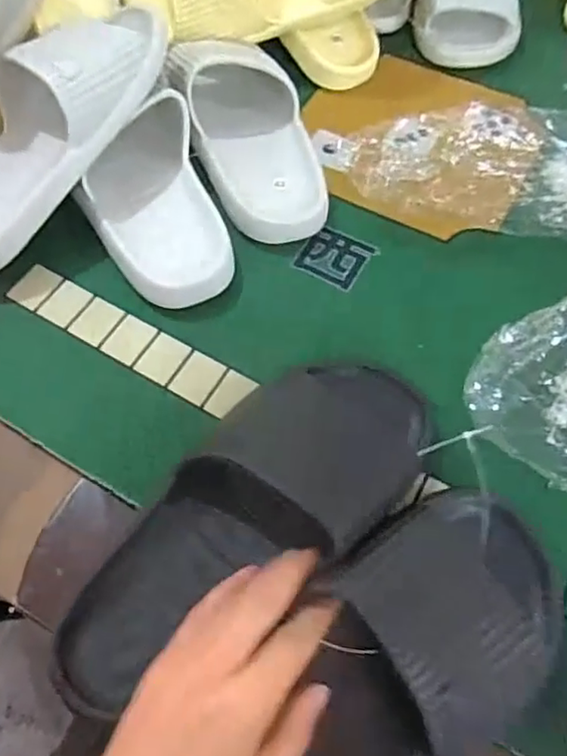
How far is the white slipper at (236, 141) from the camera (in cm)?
52.7
